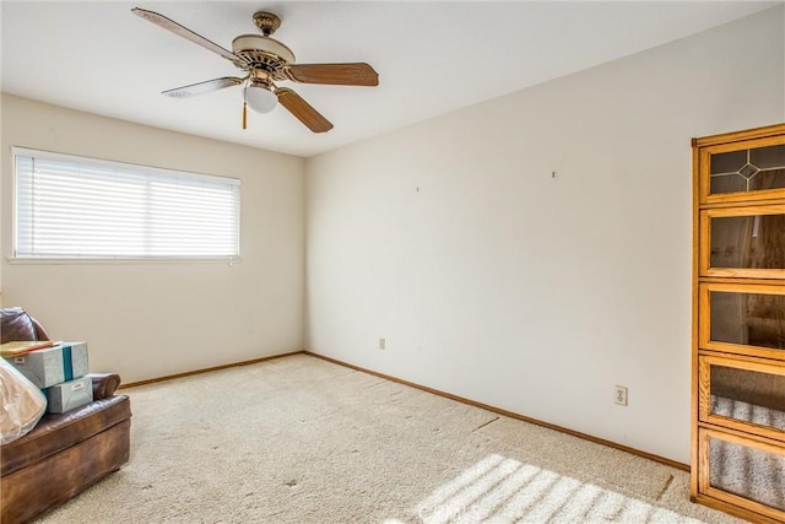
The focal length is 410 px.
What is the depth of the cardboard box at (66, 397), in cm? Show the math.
Edge pixels: (47, 403), (93, 389)
True size: about 24.6 cm
Size in pixels = sqrt((93 - 47)^2 + (403 - 389)^2) = 48 px
Distance from the camera = focal length * true size / size in pixels = 410 * 24.6 / 48 = 210.1 cm
